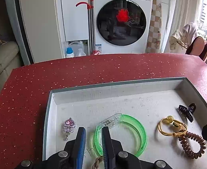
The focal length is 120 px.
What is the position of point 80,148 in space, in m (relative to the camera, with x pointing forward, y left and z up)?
(0.080, 0.017, -0.046)

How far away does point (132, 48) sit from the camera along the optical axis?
1270 mm

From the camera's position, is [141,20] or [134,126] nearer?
[134,126]

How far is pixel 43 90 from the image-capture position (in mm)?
246

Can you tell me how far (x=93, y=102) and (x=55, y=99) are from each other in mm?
68

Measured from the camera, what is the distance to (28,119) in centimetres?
18.8

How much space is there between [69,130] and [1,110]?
177 mm

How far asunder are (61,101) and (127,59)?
0.741ft

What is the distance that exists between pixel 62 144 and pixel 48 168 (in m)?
0.11

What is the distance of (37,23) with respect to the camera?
70.5cm

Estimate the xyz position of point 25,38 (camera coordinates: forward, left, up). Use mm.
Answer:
(759, 583, 372)

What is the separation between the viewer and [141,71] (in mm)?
304

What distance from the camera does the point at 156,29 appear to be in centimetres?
119.2

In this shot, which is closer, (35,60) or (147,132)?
(147,132)

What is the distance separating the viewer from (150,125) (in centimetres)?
18.3

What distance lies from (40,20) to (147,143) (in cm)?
91.3

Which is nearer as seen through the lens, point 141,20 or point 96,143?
point 96,143

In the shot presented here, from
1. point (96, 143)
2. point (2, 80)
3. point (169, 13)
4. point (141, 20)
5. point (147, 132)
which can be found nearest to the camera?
point (96, 143)

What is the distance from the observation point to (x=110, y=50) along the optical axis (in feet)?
4.09

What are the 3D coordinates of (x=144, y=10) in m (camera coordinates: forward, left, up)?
(1.003, -0.403, 0.725)

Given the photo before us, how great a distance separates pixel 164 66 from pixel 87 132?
0.30 meters

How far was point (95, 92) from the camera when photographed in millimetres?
212

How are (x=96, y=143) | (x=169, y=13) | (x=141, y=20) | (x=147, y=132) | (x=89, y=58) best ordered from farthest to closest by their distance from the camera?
(x=169, y=13) > (x=141, y=20) > (x=89, y=58) > (x=147, y=132) > (x=96, y=143)
